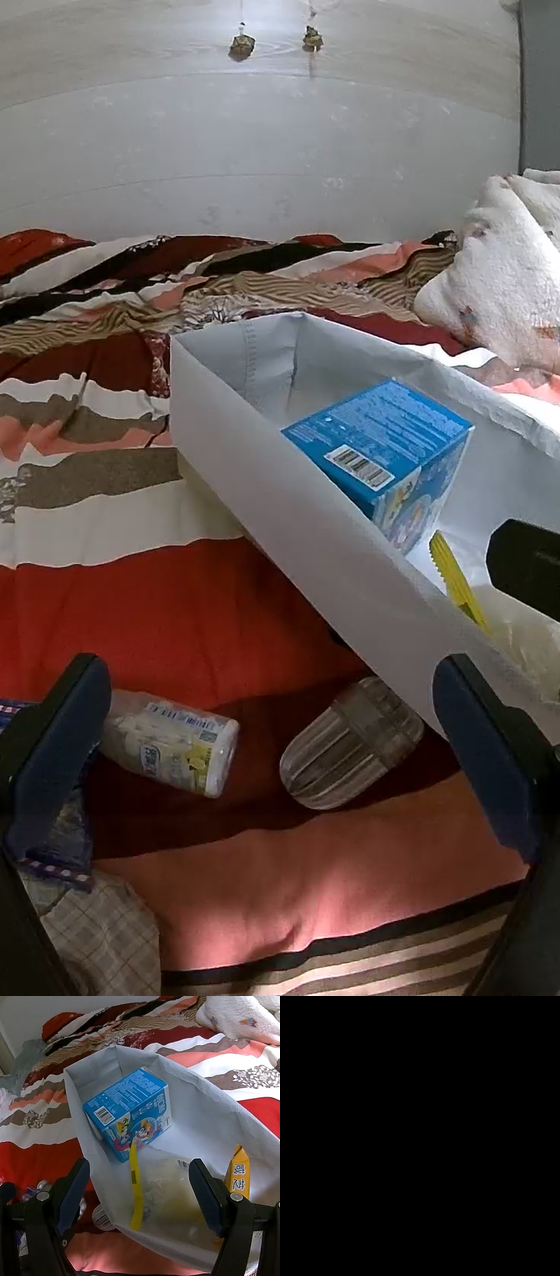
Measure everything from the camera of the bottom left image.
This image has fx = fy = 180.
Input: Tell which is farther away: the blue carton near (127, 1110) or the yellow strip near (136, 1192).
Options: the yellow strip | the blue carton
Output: the blue carton
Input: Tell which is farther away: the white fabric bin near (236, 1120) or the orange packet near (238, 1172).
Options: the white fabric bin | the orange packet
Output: the white fabric bin
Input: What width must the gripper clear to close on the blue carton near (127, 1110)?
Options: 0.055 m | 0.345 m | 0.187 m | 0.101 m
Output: 0.101 m
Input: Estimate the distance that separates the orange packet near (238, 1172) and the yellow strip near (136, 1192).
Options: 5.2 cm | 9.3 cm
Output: 9.3 cm
